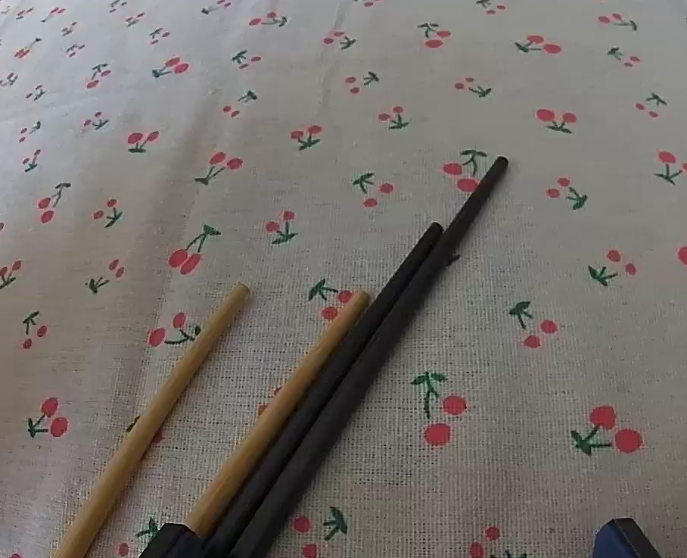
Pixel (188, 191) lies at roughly 18.0 centimeters from the camera.
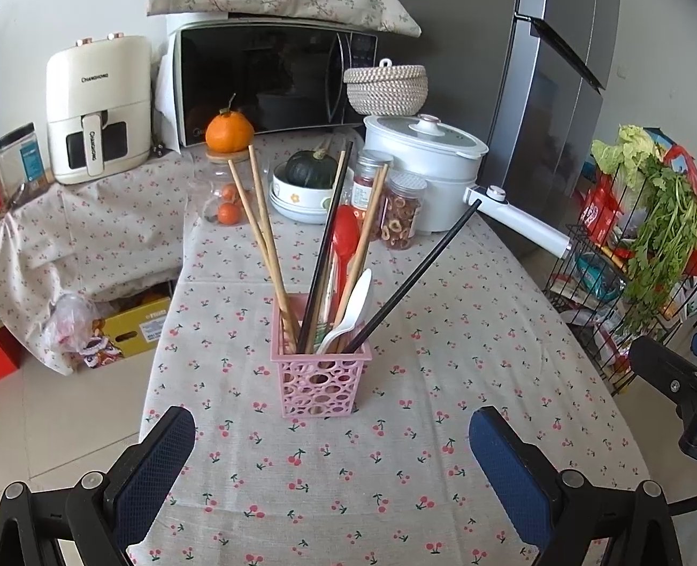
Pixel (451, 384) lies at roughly 35.3 centimeters from the camera.
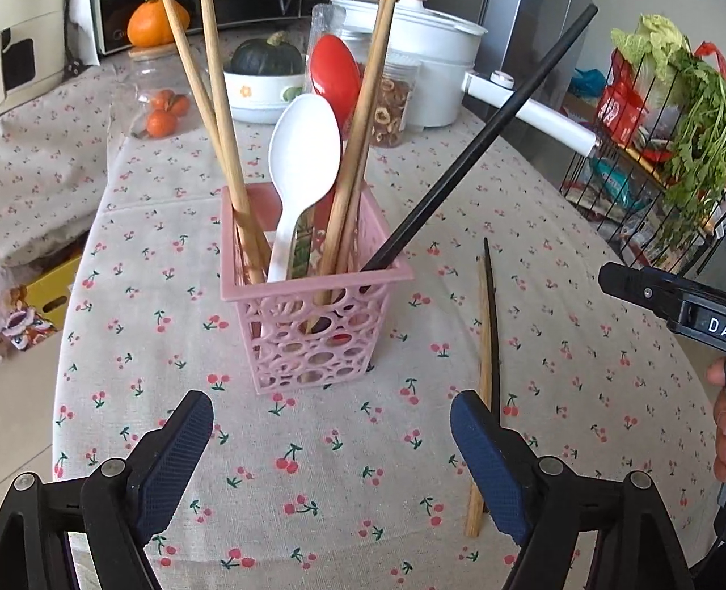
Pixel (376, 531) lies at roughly 15.6 centimeters from the camera.
